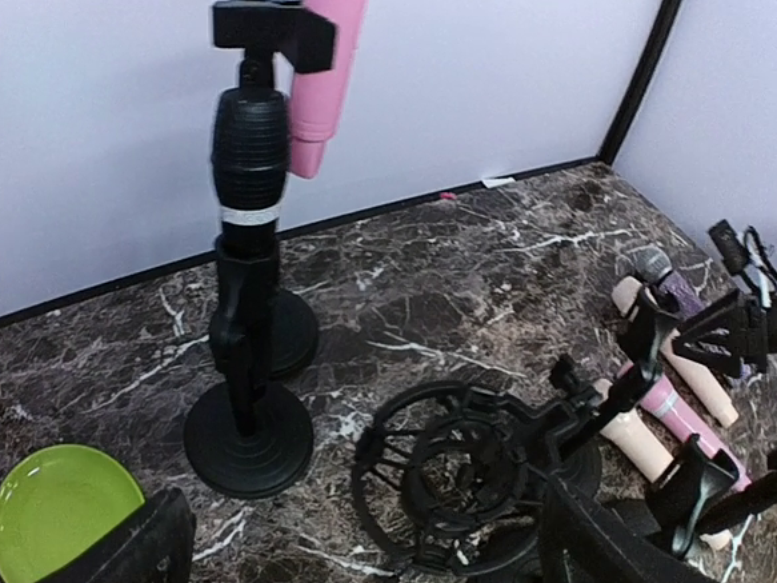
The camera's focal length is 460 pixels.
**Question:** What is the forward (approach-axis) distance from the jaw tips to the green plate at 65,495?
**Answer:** Roughly 13.5 centimetres.

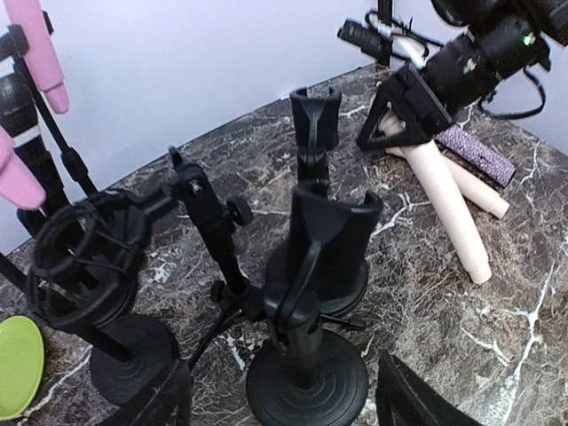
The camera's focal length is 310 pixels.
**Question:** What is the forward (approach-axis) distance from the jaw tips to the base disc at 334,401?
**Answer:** Roughly 7.8 centimetres.

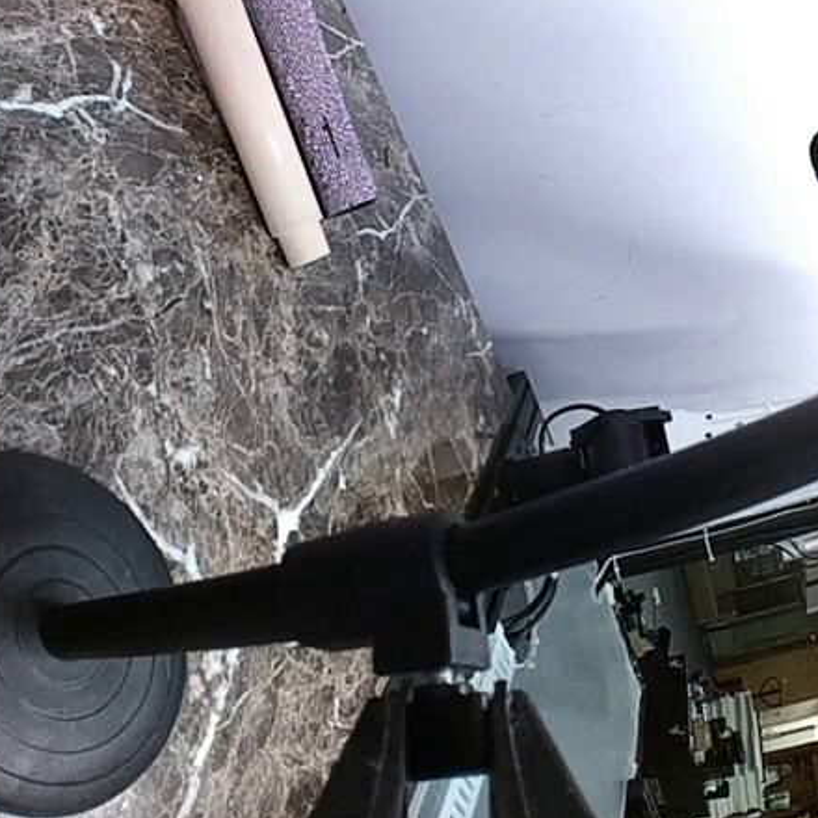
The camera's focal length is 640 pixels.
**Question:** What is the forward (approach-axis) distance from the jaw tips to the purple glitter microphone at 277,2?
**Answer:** Roughly 38.3 centimetres.

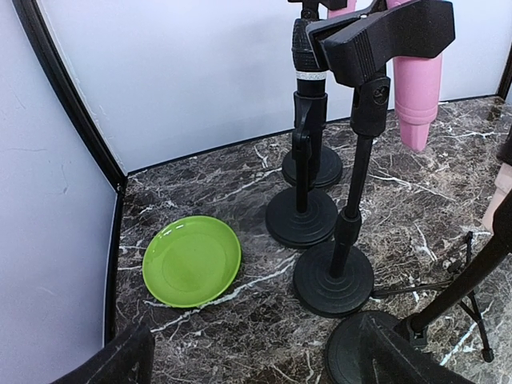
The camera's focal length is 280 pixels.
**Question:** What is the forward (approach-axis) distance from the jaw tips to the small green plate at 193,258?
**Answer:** Roughly 25.5 centimetres.

